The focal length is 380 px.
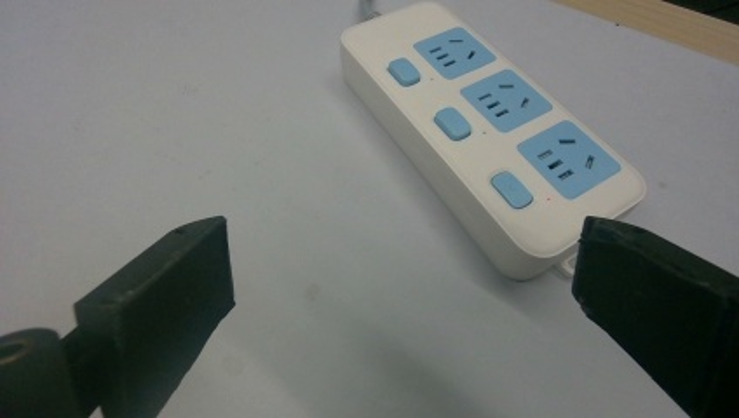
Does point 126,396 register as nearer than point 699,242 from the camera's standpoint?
Yes

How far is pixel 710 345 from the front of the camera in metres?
0.063

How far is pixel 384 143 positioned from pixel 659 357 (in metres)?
0.161

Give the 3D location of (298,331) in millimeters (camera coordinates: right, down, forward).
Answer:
(-29, 52, 159)

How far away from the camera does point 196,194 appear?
0.639 feet

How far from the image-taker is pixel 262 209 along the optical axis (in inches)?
7.47

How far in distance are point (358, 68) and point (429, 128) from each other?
60 mm

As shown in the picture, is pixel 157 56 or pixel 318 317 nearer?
pixel 318 317

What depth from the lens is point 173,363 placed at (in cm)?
7.1

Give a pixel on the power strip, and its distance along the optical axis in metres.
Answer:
[487,131], 0.177 metres

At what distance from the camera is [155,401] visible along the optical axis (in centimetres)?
6.7

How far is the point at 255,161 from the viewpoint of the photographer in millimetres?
206

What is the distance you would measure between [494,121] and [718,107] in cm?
15.9

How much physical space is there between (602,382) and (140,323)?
16.3 centimetres

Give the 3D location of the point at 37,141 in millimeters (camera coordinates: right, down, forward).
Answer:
(-188, -38, 213)

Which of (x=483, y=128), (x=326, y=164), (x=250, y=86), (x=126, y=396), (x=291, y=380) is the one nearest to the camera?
(x=126, y=396)

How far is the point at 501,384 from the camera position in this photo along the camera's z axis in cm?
14.8

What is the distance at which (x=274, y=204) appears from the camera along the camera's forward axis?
0.628 feet
